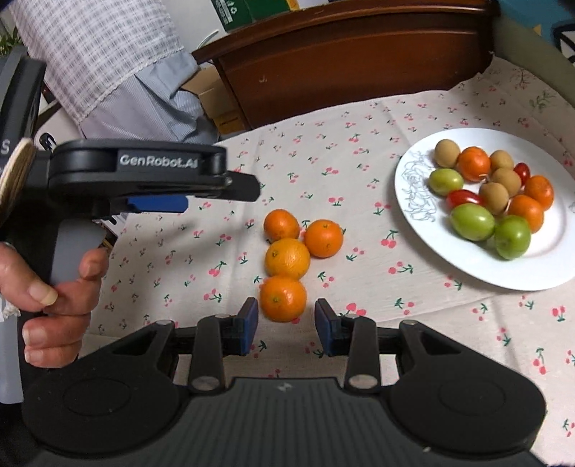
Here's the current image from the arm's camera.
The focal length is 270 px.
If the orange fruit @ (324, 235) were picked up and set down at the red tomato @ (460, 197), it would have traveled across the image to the right.
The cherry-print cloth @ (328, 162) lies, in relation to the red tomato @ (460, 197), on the left side of it in the image.
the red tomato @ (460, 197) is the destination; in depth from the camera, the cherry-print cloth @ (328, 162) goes closer
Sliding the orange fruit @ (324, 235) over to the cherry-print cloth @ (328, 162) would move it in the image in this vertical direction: up.
